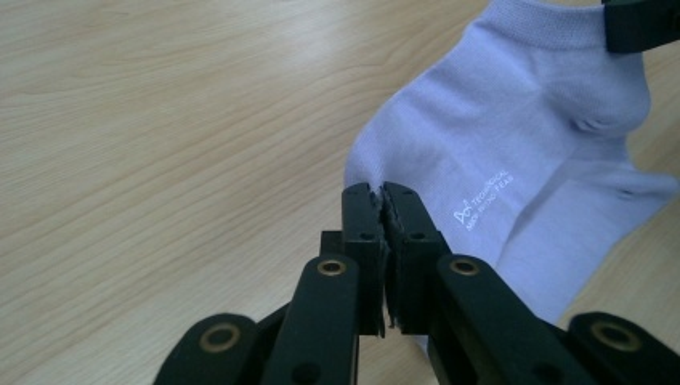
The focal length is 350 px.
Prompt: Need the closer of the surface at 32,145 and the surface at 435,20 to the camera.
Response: The surface at 32,145.

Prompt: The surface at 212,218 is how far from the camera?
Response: 0.194 metres.

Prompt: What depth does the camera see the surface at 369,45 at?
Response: 0.273 metres.

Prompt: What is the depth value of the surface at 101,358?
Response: 0.157 metres.

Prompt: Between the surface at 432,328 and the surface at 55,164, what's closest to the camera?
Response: The surface at 432,328.

